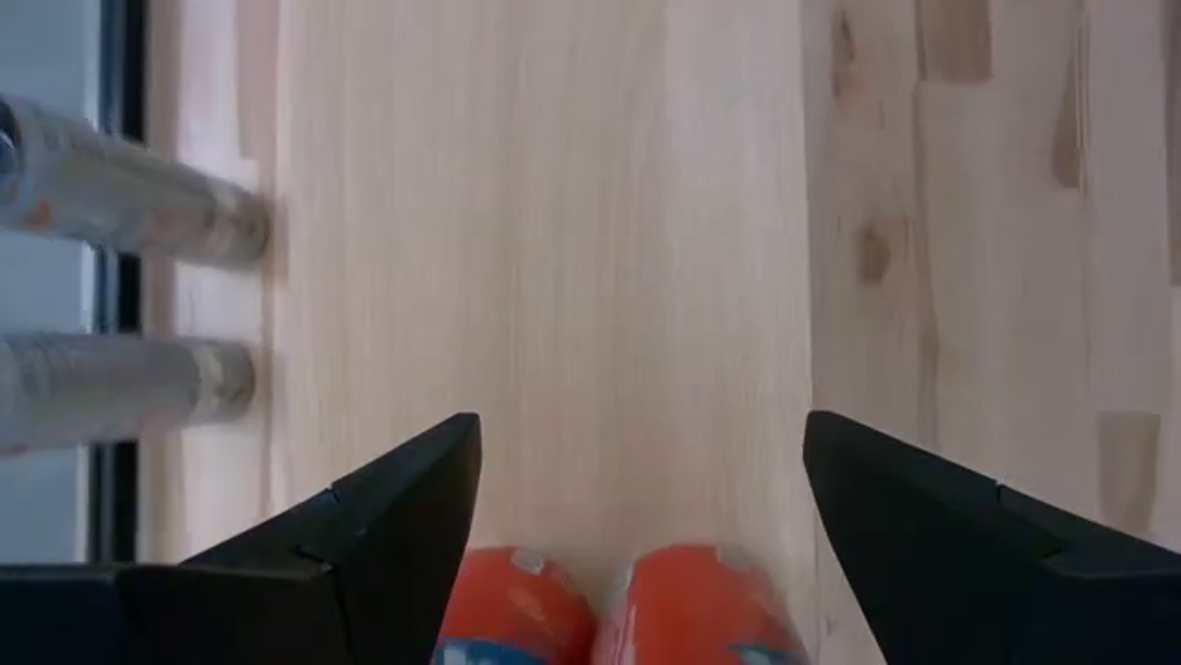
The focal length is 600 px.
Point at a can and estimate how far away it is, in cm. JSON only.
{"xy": [93, 191], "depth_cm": 27.1}
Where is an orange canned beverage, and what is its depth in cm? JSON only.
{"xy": [519, 621], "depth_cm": 17.3}
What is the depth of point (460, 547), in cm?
9.3
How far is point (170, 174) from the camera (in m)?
0.315
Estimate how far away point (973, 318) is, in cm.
33.9
